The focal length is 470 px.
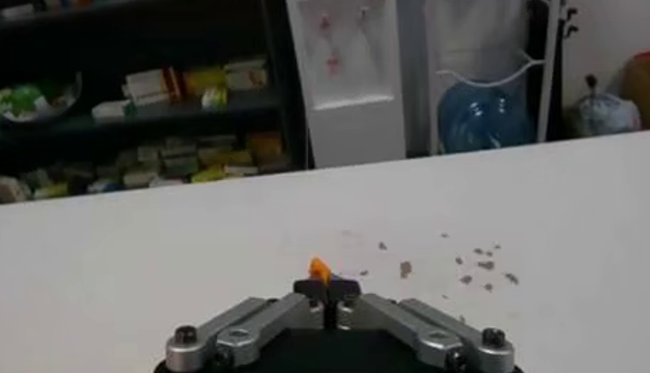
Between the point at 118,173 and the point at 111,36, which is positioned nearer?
the point at 111,36

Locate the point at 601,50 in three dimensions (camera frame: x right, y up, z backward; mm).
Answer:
(983, 487, -1687)

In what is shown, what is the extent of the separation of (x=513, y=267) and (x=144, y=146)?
69.43 inches

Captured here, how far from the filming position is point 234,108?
1.505m

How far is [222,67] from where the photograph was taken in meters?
1.671

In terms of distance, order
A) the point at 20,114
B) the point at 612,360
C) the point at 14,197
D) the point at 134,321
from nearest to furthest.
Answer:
the point at 612,360 < the point at 134,321 < the point at 20,114 < the point at 14,197

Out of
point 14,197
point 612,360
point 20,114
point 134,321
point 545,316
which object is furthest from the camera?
point 14,197

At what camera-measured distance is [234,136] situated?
1.827 m

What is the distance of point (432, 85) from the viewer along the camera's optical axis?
144.3 cm

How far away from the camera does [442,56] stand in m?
1.709

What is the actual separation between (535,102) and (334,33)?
700mm

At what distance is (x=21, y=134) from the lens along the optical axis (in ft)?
5.275

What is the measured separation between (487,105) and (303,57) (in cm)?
62.1

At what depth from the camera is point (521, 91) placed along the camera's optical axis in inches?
59.55

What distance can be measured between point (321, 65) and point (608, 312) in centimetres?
118.7

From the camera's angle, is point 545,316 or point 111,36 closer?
point 545,316

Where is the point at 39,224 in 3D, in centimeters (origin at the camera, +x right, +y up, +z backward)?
(-28.7, -3.8, -45.1)

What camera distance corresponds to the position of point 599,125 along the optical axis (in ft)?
5.048

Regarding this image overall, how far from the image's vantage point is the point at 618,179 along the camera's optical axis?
1.254 ft

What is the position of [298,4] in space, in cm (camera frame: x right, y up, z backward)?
(-7.3, 50.0, -126.3)

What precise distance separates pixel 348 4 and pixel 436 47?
1.779 feet

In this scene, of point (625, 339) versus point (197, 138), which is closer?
point (625, 339)

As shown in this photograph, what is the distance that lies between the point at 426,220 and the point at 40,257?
340mm
